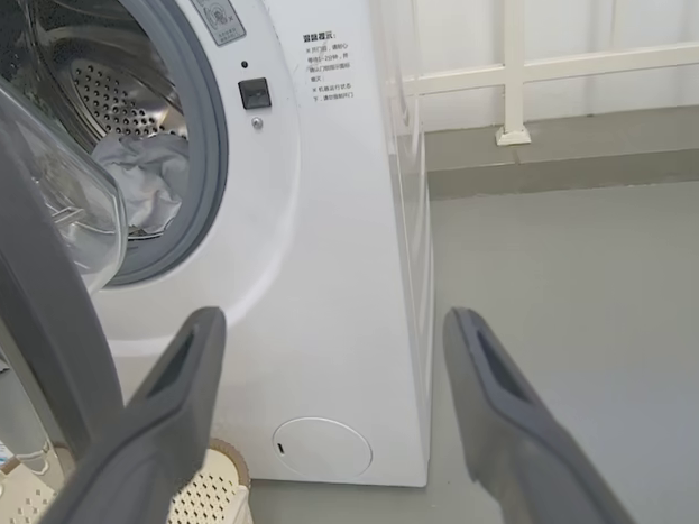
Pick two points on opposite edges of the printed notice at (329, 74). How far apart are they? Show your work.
Real size: about 4.3 cm
Edge pixels: (326, 32), (331, 100)
Size in pixels = sqrt((331 - 326)^2 + (100 - 32)^2) = 68 px
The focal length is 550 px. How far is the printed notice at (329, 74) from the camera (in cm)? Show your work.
Distance = focal length * real size / size in pixels = 550 * 4.3 / 68 = 34.8 cm
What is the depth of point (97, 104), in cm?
76.2
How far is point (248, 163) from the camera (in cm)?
42.7
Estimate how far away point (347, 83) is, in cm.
36.2
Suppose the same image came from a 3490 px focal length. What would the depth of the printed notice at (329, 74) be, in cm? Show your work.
Distance = focal length * real size / size in pixels = 3490 * 4.3 / 68 = 220.7 cm
